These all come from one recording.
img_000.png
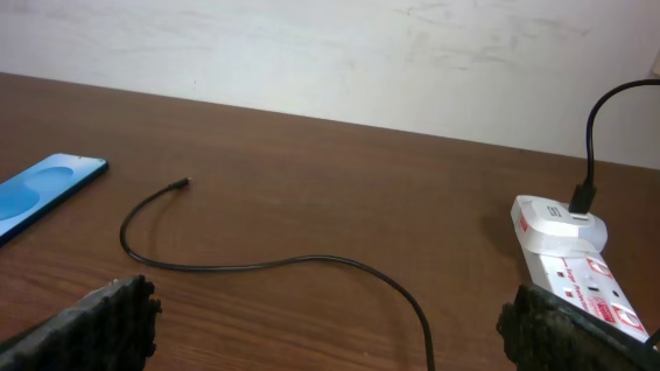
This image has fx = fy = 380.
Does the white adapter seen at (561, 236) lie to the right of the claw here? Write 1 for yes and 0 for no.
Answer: 1
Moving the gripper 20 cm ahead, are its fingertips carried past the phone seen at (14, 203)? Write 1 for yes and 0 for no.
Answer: 0
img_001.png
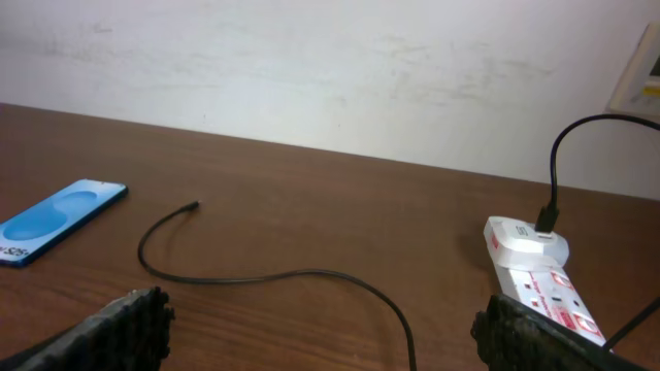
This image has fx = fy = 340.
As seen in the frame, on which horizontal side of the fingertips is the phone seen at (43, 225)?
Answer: left
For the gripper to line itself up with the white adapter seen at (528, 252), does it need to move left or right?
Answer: right
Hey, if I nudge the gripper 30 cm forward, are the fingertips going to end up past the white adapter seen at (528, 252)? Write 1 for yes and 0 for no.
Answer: 1
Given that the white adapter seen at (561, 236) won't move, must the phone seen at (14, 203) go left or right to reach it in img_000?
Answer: right
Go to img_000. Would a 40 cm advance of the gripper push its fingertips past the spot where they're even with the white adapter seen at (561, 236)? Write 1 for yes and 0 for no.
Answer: 1
